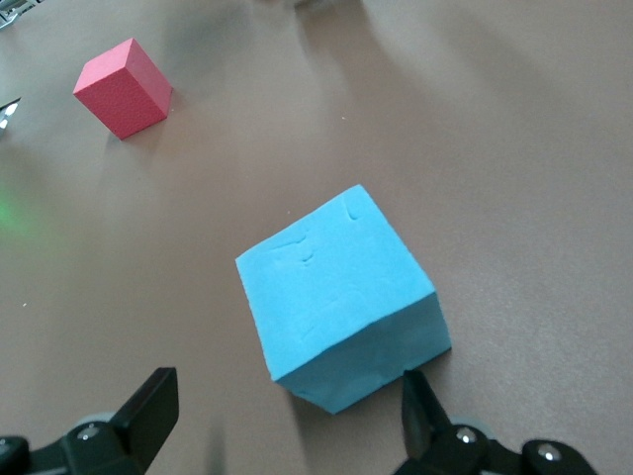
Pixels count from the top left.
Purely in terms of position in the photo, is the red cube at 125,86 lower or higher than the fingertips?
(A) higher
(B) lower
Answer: A
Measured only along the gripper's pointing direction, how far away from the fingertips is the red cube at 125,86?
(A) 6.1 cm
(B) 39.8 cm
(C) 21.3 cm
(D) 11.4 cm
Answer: C
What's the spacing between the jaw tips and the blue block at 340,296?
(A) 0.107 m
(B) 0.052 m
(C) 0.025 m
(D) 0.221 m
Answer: B
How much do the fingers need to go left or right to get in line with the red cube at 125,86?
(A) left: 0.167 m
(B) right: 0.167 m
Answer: A
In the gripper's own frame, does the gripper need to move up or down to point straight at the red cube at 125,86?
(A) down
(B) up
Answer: B
